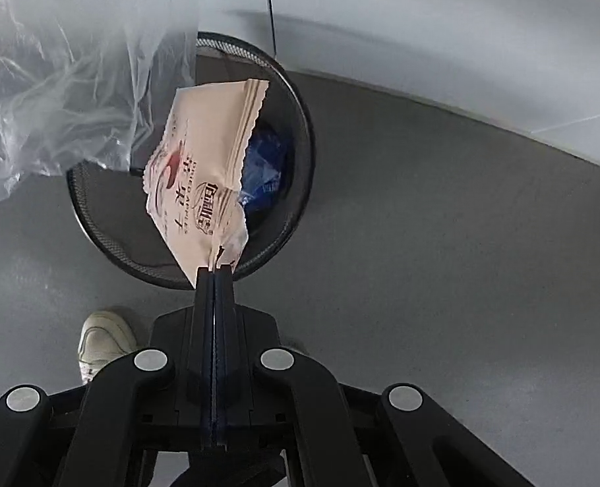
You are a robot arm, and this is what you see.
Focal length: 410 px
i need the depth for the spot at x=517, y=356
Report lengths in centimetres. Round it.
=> 68cm
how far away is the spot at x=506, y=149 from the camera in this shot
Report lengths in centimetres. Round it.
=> 62cm
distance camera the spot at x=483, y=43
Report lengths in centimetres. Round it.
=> 35cm
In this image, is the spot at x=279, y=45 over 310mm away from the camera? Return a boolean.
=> true
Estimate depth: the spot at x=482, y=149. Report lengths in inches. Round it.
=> 24in
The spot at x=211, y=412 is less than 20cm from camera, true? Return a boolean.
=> true
